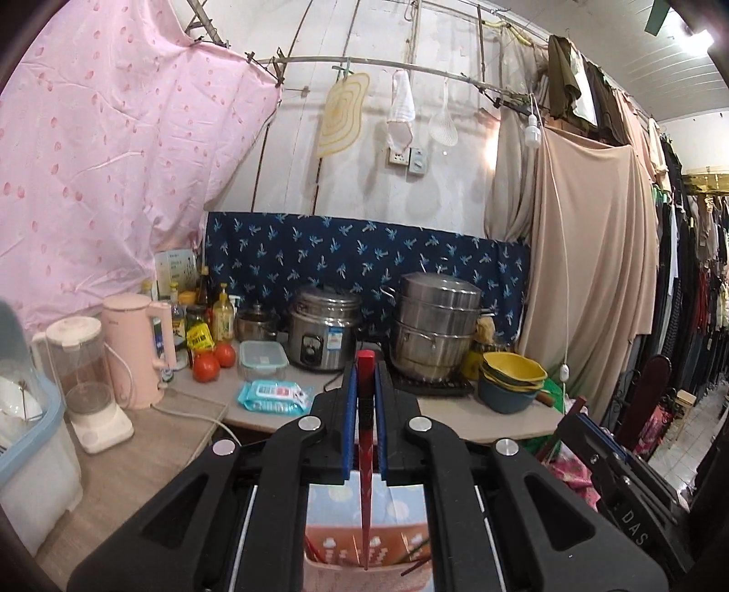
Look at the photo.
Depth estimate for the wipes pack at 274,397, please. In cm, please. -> 64.6
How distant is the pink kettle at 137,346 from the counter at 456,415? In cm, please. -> 85.4
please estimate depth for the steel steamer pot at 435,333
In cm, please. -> 80.4
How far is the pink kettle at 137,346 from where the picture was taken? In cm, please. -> 44.6
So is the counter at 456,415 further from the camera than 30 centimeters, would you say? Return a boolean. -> true
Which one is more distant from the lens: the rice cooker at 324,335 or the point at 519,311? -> point at 519,311
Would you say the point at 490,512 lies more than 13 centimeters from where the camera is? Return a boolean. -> false
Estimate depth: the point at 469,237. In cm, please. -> 113.5
